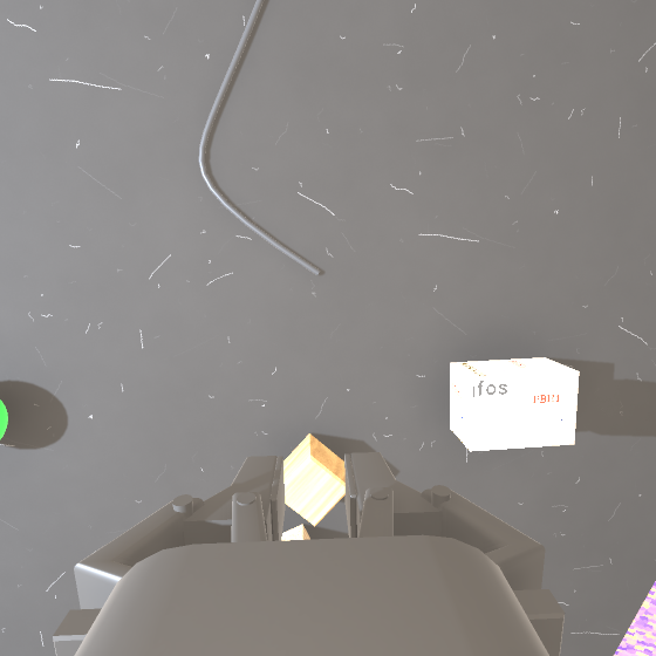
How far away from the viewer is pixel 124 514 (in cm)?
26.8

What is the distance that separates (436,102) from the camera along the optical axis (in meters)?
0.237

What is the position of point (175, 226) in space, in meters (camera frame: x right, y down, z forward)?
(-0.089, -0.059, 0.240)

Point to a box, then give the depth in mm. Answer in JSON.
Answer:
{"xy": [513, 403], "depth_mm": 233}

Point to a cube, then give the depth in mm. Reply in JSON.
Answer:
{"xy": [313, 479], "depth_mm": 237}

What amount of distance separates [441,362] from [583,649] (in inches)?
10.00

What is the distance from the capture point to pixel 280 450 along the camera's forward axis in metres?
0.267

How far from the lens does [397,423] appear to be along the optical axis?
269 millimetres

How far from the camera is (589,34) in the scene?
23.6 cm

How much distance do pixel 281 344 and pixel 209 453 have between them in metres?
0.086

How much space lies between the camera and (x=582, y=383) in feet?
0.892

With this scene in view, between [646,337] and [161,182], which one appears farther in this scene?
[646,337]

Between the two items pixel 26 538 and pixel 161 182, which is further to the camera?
pixel 26 538

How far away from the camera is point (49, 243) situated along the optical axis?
23.7 cm

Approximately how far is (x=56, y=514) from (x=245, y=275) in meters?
0.198

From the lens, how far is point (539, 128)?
9.56 inches

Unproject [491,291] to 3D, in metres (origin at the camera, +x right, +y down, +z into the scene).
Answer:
(0.103, -0.023, 0.258)

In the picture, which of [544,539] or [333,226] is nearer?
[333,226]

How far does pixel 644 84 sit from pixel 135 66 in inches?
11.56
